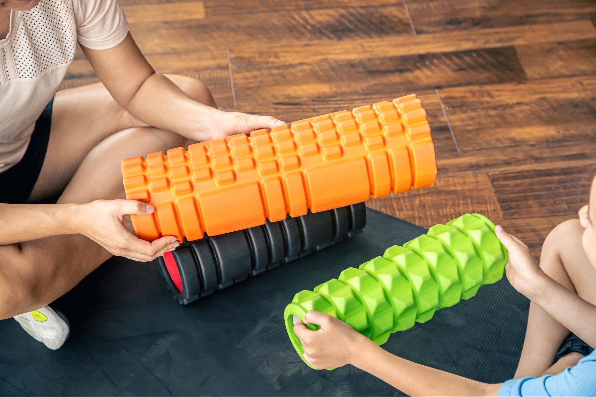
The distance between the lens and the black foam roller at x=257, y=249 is 129 cm.
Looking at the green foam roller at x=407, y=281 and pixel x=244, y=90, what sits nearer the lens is the green foam roller at x=407, y=281.
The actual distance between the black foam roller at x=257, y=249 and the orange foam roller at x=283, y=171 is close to 19 cm.
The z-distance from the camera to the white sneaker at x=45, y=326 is 124 cm.
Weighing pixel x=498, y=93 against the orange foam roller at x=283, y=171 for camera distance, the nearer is the orange foam roller at x=283, y=171.
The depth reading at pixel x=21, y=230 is 113 cm.
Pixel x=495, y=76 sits 172 cm from the camera.
